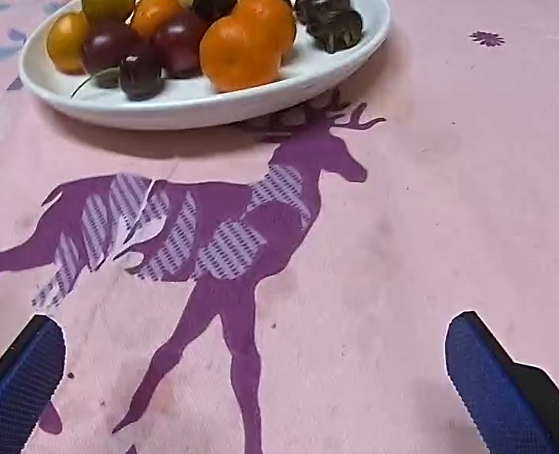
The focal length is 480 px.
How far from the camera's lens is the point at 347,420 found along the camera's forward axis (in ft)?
0.490

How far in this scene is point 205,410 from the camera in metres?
0.156

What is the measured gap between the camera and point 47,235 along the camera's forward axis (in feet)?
0.706

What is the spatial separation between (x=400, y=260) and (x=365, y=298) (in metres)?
0.024

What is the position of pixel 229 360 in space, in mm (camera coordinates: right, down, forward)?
(-18, 49, 169)

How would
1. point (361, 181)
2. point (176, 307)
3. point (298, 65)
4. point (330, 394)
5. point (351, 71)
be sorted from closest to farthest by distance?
point (330, 394) < point (176, 307) < point (361, 181) < point (351, 71) < point (298, 65)

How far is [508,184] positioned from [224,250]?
5.39 inches

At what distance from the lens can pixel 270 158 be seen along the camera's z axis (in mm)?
237

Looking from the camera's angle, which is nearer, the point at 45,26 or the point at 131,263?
the point at 131,263

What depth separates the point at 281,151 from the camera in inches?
9.45

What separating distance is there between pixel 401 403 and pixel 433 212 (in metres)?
0.089

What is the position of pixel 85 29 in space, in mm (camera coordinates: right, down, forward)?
(-130, -131, 283)

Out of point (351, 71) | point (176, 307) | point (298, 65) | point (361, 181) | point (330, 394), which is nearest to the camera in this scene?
point (330, 394)

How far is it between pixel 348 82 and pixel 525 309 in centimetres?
17.4

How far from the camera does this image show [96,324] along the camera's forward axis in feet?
0.596

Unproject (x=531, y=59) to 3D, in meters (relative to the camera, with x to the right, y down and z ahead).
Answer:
(0.177, -0.112, 0.285)

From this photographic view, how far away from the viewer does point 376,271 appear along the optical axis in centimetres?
18.8

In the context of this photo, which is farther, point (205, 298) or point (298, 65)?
point (298, 65)

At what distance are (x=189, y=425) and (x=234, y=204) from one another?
10.3 cm

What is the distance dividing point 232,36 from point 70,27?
0.126m

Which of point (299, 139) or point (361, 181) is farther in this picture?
point (299, 139)

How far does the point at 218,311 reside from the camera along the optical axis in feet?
0.601

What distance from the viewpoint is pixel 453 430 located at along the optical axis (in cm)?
14.2
